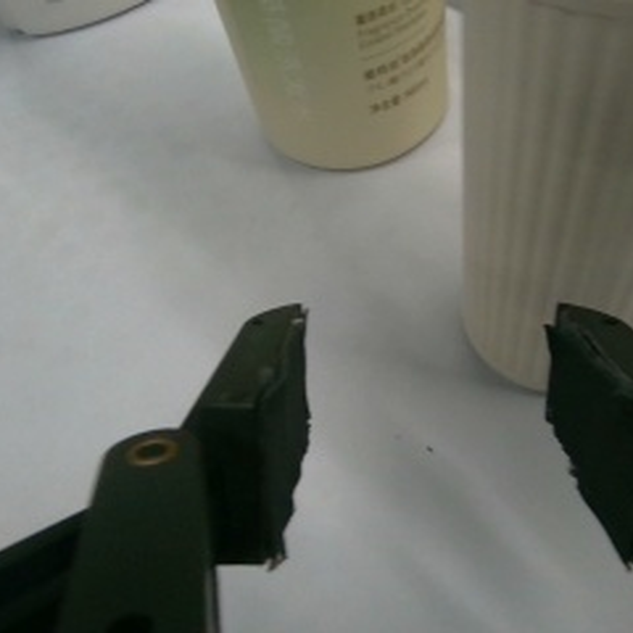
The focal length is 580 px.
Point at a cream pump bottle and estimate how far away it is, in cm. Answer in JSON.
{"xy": [338, 59], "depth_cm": 17.8}
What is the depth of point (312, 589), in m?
0.144
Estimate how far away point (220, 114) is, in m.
0.251
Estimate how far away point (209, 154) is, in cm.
23.7
